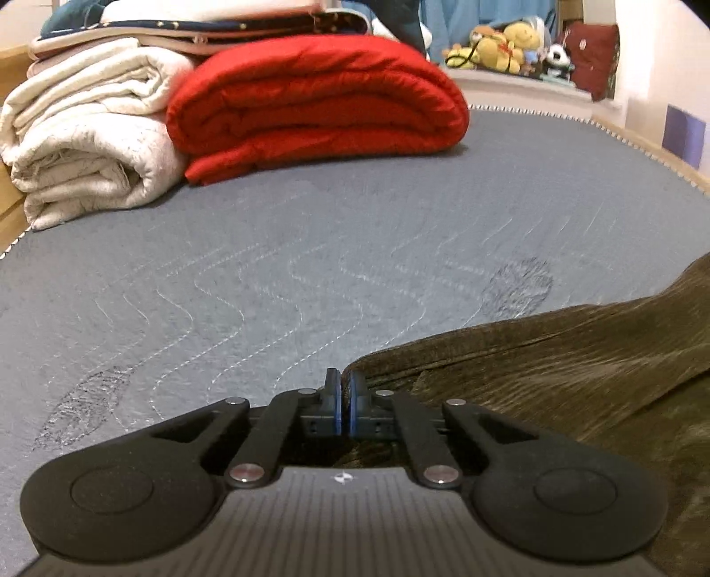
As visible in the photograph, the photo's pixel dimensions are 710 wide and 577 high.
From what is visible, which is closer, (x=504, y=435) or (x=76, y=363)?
(x=504, y=435)

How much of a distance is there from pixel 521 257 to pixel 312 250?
0.241m

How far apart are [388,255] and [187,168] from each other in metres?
0.510

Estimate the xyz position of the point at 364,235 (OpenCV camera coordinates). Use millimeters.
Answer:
(22, -77, 397)

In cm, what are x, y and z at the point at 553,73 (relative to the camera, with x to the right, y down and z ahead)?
(92.4, -100.4, 100.2)

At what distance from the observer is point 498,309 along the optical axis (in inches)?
11.06

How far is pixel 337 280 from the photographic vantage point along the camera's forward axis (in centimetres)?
33.3

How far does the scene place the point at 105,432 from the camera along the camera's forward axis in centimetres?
20.7

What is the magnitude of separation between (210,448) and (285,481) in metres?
0.023

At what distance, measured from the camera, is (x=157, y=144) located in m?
0.521

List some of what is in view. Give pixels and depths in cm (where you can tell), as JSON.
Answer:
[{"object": "rolled white blanket", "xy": [89, 137], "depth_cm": 45.8}, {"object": "pants", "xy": [554, 368]}, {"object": "folded red quilt", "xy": [310, 102], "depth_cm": 51.9}]

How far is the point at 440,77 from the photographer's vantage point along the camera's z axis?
49.6 cm

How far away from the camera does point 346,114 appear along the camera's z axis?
0.541m

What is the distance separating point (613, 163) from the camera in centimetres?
59.9

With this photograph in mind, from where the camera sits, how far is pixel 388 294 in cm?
31.0

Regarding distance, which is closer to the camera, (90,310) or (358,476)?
(358,476)

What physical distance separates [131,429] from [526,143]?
0.923 metres

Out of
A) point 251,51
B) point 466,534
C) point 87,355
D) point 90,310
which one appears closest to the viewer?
point 466,534
